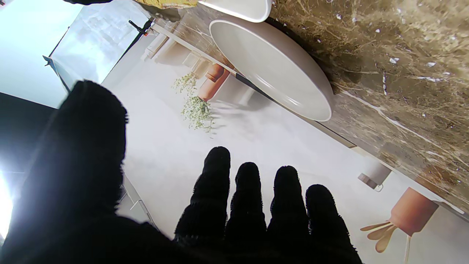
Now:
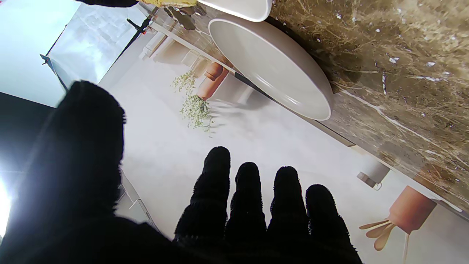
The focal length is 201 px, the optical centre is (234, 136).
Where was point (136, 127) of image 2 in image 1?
[138, 128]
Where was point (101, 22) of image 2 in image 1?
[103, 24]
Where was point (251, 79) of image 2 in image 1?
[252, 80]
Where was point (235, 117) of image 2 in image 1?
[236, 118]
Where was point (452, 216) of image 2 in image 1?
[454, 217]
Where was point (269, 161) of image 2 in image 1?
[270, 161]
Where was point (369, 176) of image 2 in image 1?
[370, 177]
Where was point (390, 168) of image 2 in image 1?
[391, 170]
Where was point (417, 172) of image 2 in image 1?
[418, 173]
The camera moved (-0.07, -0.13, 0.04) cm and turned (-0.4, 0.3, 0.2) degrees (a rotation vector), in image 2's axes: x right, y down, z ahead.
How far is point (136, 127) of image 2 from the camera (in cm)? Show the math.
In image 1: (138, 128)
Lens distortion: small
Corrected for the turn = (138, 128) rotated by (0.4, -0.3, -0.2) degrees = (137, 127)
Disparity in x = 137 - 136 = 1 px, too small to triangulate
Estimated depth ≈ 94.2 cm
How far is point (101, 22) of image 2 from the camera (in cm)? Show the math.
In image 1: (103, 24)
Lens distortion: small
Corrected for the turn = (103, 24) rotated by (0.4, -0.3, -0.2) degrees = (101, 22)
Disparity in x = 101 - 101 = 0 px, too small to triangulate
Estimated depth ≈ 189.5 cm
